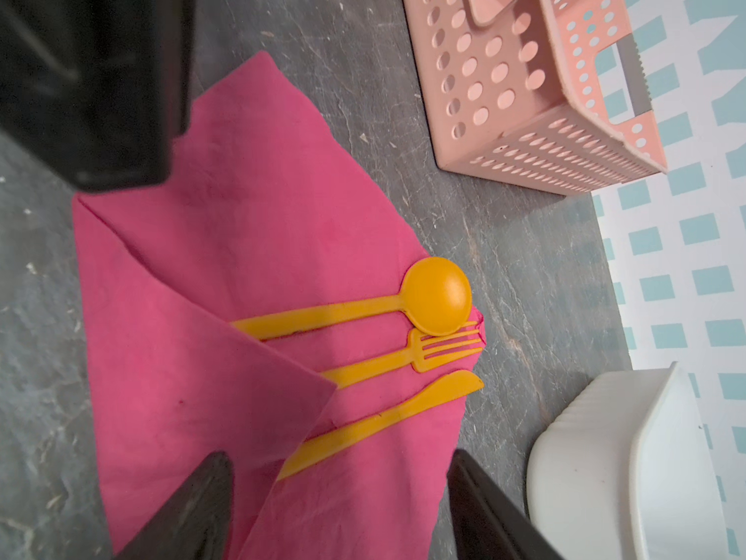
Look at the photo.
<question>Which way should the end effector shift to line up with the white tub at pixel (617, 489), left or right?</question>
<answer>right</answer>
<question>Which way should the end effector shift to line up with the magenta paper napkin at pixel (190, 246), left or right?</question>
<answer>left</answer>
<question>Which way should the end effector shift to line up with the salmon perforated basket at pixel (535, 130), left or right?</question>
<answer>right</answer>
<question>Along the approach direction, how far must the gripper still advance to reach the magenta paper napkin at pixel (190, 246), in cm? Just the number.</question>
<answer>5.1</answer>
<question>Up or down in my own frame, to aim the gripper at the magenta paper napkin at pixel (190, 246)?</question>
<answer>up</answer>
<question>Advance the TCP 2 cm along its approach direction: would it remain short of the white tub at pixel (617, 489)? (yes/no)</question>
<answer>Yes</answer>
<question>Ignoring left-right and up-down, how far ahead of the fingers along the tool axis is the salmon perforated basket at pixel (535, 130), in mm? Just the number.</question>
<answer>140</answer>
